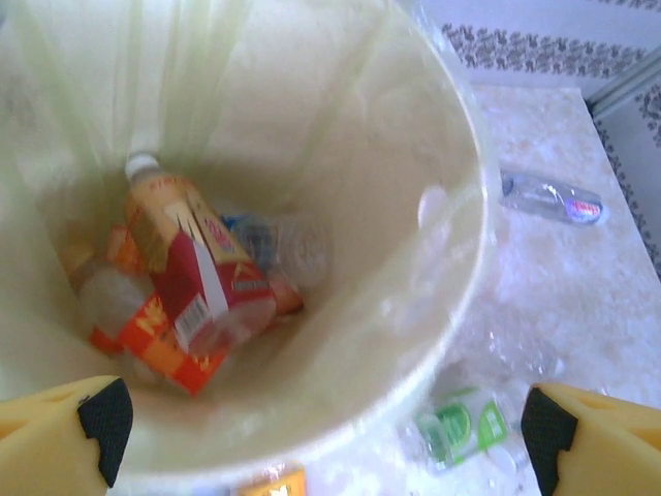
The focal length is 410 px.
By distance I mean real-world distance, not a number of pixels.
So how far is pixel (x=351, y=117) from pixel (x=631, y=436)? 24.6 cm
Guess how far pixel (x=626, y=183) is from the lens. 76.0 cm
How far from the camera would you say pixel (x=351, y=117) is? 27.7 cm
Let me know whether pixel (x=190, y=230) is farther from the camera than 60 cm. no
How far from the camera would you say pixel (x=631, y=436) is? 6.6 cm
